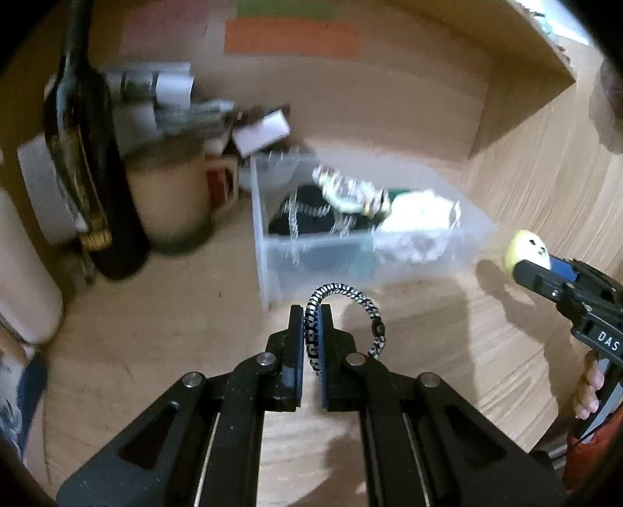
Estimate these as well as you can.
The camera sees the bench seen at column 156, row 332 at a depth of 0.167 metres.
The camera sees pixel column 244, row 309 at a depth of 0.198 metres.
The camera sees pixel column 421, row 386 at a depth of 0.060 metres.
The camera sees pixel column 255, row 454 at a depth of 0.039 metres.
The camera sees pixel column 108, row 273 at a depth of 0.184 metres.
